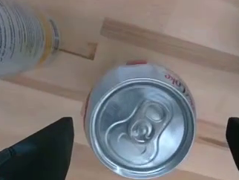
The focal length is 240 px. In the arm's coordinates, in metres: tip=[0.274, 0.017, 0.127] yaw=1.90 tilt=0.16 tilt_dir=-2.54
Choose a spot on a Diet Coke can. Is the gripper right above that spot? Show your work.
Diet Coke can: at (140, 130)
Going straight down, the gripper lands at: (155, 119)
Gap right in the picture ≈ -0.008 m
Gap up in the picture ≈ -0.005 m
Picture right, in the arm's axes = (cos(yaw), sin(yaw)) = (cos(1.90), sin(1.90)) = (-0.323, 0.946)
Picture up, in the arm's axes = (-sin(yaw), cos(yaw)) = (-0.946, -0.323)
Move = gap right × picture right + gap up × picture up = -0.008 × (-0.323, 0.946) + (-0.005) × (-0.946, -0.323) = (0.007, -0.006) m
Goal = tip + move = (0.274, 0.017) + (0.007, -0.006) = (0.281, 0.011) m
Length of the move = √(0.007² + (-0.006)²) = 0.009 m
Lined up (within 0.02 m)? 0.009 < 0.02, so yes
